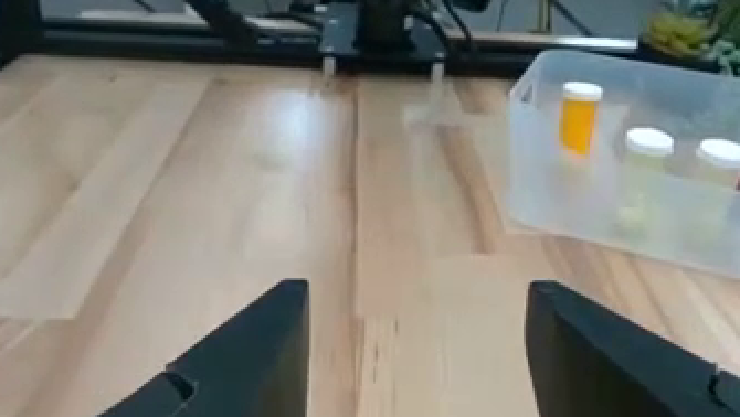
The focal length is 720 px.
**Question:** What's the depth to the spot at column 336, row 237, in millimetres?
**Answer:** ~439 mm

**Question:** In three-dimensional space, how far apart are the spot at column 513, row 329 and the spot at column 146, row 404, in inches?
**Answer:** ~12.7 in

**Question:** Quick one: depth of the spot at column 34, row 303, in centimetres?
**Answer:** ~36.2 cm

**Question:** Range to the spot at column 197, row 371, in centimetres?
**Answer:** ~7.4 cm

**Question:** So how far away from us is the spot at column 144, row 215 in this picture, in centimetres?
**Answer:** ~44.7 cm

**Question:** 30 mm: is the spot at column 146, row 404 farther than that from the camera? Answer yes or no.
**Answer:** Yes

